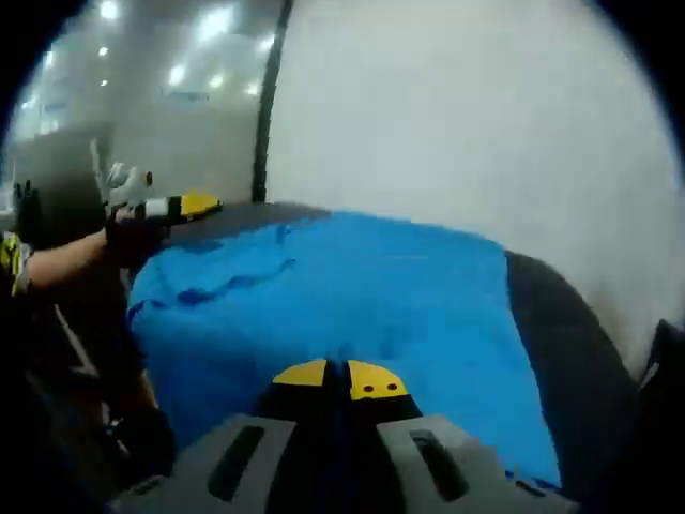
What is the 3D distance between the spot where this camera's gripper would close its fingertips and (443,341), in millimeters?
64

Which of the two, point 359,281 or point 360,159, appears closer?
point 359,281

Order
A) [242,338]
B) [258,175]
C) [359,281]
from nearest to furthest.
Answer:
[242,338]
[359,281]
[258,175]

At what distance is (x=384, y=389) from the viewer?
0.256 feet

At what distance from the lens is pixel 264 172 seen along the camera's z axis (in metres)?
1.067

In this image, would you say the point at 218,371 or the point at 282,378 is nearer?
the point at 282,378

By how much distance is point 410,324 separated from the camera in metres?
0.160

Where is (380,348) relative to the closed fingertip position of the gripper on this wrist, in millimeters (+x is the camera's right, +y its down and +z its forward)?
(15, 4, 8)

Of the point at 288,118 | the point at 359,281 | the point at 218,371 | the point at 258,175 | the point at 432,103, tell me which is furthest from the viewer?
the point at 258,175

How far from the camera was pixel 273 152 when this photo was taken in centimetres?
102.2

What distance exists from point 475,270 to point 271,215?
1.686 ft

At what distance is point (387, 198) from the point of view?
725 millimetres

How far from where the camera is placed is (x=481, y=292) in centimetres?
21.2

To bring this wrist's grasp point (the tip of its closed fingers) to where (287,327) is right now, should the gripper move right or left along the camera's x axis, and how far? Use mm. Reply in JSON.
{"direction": "left", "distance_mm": 49}

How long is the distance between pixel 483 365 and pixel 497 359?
1.6 centimetres

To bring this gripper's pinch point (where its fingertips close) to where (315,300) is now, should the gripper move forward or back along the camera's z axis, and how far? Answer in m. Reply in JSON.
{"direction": "forward", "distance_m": 0.067}

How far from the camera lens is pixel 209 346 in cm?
12.5

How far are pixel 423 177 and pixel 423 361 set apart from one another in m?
0.626

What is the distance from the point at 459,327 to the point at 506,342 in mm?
44

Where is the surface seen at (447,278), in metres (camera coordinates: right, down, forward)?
(0.125, 0.027, 0.242)

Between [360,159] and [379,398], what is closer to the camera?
[379,398]

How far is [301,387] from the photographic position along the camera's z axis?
8.0cm

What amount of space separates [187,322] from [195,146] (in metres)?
0.966

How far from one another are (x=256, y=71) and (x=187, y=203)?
1086 mm

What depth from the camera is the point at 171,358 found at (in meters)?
0.105

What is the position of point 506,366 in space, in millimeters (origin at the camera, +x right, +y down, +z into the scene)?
(113, 75, 109)

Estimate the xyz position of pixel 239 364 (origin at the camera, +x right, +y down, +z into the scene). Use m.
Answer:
(-0.061, 0.066, 0.116)
